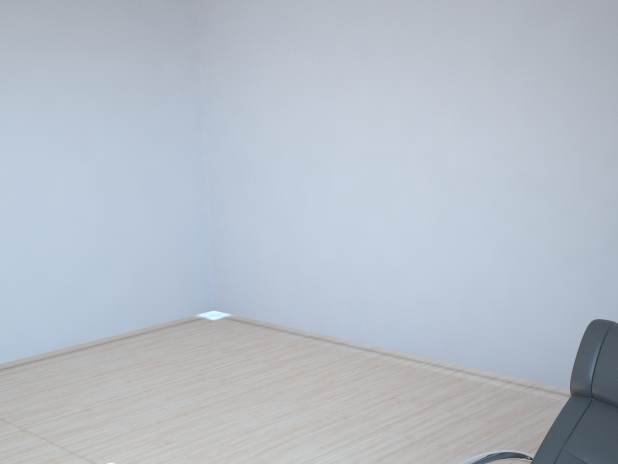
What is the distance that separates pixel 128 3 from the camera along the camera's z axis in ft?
21.0

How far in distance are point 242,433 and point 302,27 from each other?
114 inches

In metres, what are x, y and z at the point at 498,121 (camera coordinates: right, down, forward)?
(1.09, -0.63, 5.15)

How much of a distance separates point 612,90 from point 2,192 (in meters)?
3.80

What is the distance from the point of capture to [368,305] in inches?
237

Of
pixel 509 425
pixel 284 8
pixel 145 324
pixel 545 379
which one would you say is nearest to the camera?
pixel 509 425

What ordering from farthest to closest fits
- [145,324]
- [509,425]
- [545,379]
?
[145,324], [545,379], [509,425]

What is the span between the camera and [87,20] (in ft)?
20.2

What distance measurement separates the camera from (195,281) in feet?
23.1

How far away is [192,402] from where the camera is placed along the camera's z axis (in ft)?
16.9

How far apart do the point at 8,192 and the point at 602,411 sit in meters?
4.27

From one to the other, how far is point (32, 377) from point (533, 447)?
3.21 meters

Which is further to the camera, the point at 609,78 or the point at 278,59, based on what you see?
the point at 278,59

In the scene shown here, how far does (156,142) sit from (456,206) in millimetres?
2443

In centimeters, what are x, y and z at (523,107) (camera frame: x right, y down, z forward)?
(121, -70, 503)

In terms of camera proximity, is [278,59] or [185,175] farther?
[185,175]

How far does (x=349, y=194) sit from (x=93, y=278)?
6.36ft

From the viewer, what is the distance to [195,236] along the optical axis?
7013 millimetres

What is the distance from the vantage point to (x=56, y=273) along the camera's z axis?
20.2ft

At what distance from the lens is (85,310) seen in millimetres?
6340

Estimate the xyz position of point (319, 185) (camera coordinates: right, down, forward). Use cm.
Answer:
(7, -32, 621)

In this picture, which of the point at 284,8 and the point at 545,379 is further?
the point at 284,8

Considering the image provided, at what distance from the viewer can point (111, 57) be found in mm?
6335
